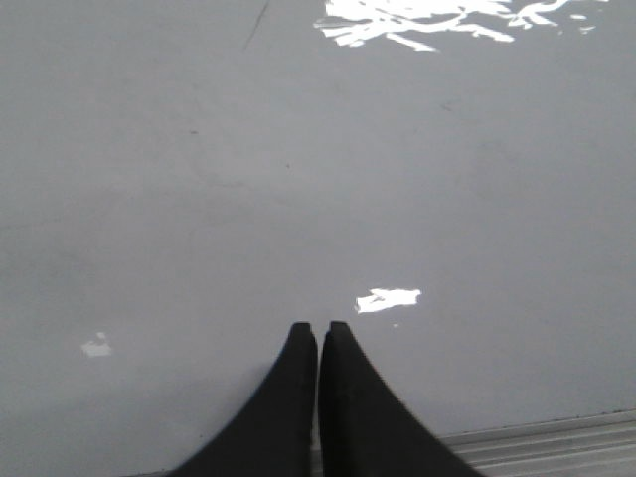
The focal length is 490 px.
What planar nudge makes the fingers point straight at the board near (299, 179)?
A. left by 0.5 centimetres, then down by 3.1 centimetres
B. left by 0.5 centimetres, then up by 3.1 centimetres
B
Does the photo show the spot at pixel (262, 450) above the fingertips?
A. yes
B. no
B
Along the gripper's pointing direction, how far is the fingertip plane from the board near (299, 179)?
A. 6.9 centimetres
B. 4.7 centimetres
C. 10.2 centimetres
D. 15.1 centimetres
B
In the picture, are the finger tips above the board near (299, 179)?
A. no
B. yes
A
